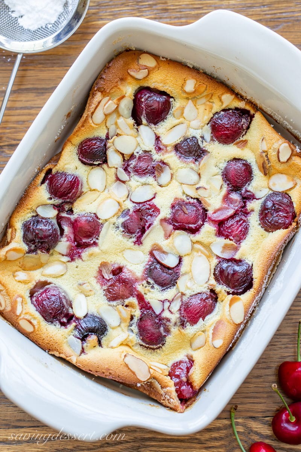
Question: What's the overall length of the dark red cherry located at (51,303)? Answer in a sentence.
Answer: It comes to about 2.5 centimetres.

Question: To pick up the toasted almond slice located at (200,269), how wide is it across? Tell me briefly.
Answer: The toasted almond slice located at (200,269): about 0.9 centimetres.

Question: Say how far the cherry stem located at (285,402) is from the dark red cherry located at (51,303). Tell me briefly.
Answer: 13.0 centimetres

